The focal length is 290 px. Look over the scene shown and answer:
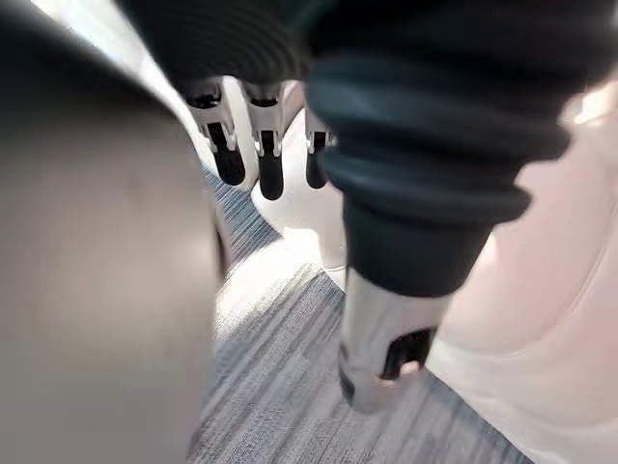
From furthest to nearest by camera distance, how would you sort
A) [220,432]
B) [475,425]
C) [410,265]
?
[475,425], [220,432], [410,265]

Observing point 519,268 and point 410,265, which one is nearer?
point 410,265

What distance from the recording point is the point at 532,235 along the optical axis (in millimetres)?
308

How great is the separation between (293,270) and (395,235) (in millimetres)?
560

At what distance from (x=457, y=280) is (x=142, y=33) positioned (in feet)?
0.309

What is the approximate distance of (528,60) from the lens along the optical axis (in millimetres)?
63

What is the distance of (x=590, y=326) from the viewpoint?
1.066 ft

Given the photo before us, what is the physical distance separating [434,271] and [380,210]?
20 millimetres

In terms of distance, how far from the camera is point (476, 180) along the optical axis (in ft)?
0.252

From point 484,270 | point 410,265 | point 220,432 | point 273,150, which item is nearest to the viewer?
point 410,265

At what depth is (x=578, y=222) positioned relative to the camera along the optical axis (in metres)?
0.327

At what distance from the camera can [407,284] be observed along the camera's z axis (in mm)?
75

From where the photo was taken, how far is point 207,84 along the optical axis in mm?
88

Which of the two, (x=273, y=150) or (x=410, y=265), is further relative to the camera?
(x=273, y=150)

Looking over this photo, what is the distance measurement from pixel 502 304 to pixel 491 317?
0.020 meters

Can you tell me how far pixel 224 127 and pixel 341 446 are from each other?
2.234 ft

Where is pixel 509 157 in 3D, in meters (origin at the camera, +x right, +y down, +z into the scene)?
(0.049, -0.021, 0.075)

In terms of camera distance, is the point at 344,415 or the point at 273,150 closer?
the point at 273,150

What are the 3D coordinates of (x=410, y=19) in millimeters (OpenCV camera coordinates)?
(19, -43, 58)

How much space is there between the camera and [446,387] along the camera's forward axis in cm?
71.1

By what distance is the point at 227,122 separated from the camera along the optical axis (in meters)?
0.125

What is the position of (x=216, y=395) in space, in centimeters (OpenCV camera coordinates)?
(-18.3, 28.7, 53.7)

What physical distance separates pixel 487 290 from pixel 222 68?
33.3 centimetres
